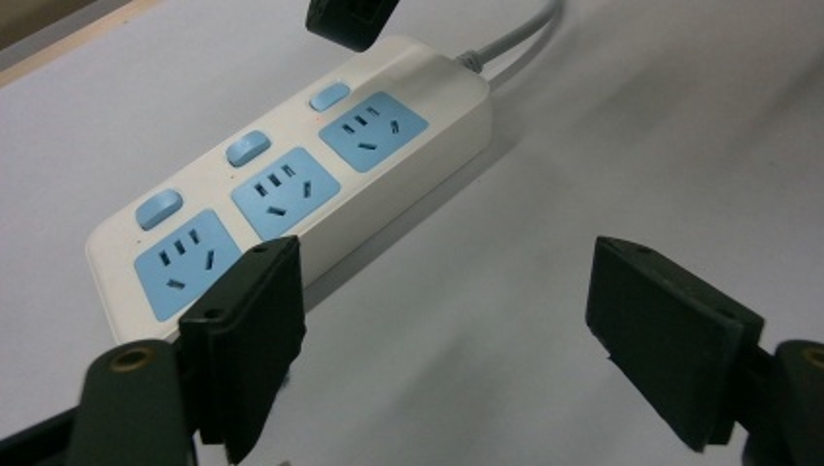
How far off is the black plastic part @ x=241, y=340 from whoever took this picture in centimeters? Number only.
7.9
